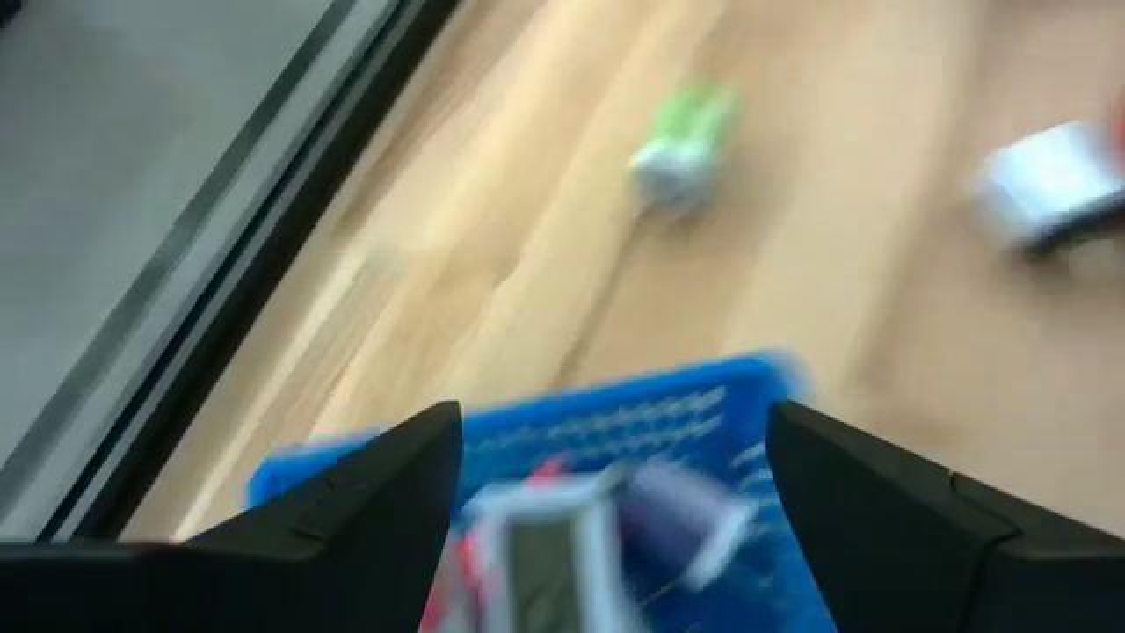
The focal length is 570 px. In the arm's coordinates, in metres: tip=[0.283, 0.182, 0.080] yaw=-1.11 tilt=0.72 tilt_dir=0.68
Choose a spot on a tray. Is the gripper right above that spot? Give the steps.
Tray: at (705, 414)
Where the gripper would land: (646, 462)
Offset right in the picture ≈ 0.018 m
Offset up in the picture ≈ 0.012 m
Picture right, in the arm's axes = (cos(yaw), sin(yaw)) = (cos(-1.11), sin(-1.11)) = (0.445, -0.896)
Picture up, in the arm's axes = (-sin(yaw), cos(yaw)) = (0.896, 0.445)
Move = offset right * picture right + offset up * picture up = 0.018 * (0.445, -0.896) + 0.012 * (0.896, 0.445) = (0.019, -0.011) m
New position = tip + move = (0.283, 0.182) + (0.019, -0.011) = (0.302, 0.171) m
Length of the move = sqrt(0.019^2 + (-0.011)^2) = 0.022 m
Lined up (within 0.02 m)? 0.022 >= 0.02, so no
